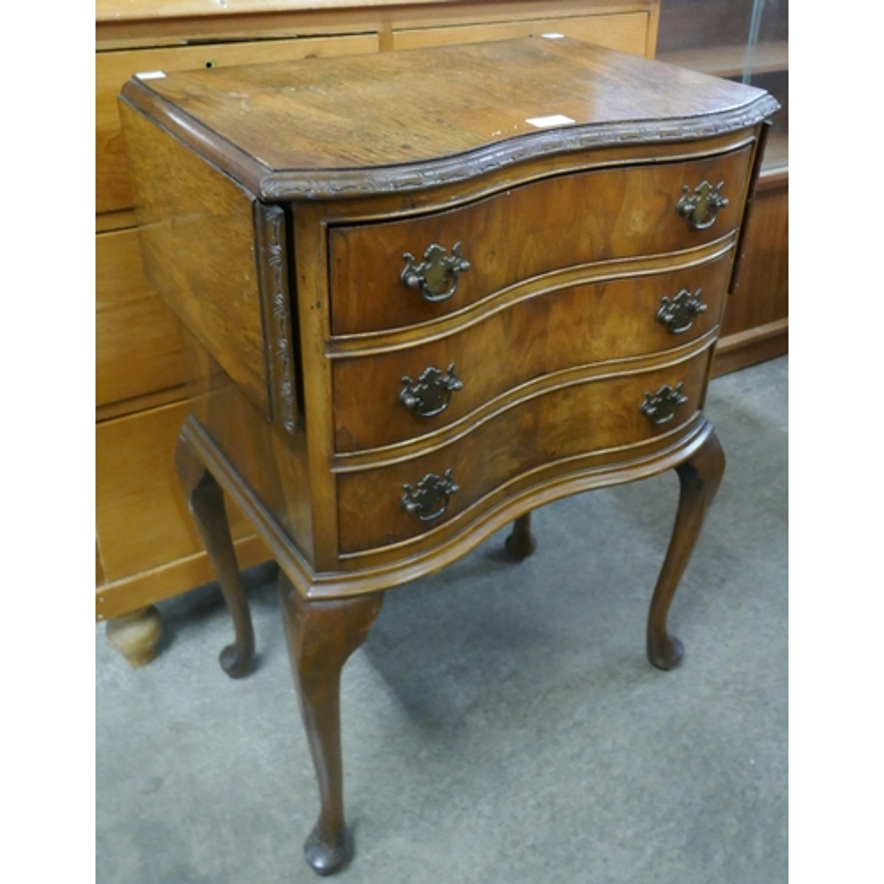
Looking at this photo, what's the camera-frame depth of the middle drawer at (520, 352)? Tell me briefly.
The depth is 1.38 m.
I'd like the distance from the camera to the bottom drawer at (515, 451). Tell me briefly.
The bottom drawer at (515, 451) sits about 1.45 m away.
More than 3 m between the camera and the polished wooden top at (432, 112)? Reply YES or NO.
NO
